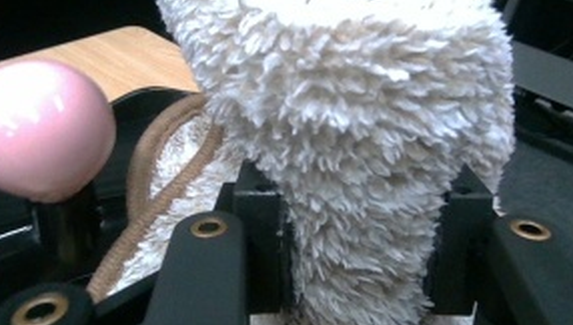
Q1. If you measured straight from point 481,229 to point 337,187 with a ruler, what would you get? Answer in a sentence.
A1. It's about 1.1 inches.

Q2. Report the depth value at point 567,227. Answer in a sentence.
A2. Its depth is about 53.5 inches.

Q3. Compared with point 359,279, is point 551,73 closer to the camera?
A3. No.

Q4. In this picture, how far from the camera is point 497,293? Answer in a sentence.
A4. I'd say 2.8 inches.

